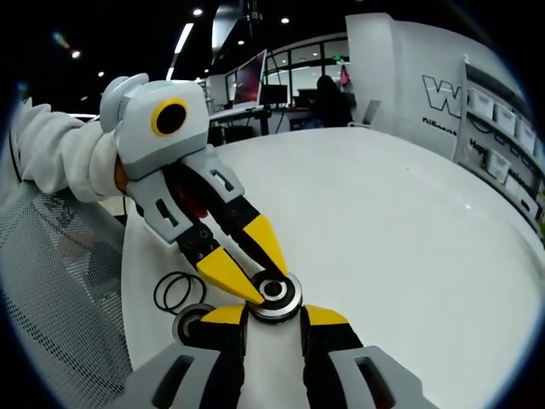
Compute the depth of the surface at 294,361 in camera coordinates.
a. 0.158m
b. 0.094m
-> b
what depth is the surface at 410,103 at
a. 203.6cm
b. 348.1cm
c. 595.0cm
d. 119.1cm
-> d
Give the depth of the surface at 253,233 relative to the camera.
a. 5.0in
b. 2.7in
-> a
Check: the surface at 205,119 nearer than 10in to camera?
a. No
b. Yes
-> b
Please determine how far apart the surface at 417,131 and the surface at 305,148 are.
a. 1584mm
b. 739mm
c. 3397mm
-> a
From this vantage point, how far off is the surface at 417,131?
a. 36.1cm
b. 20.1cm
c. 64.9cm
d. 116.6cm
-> d
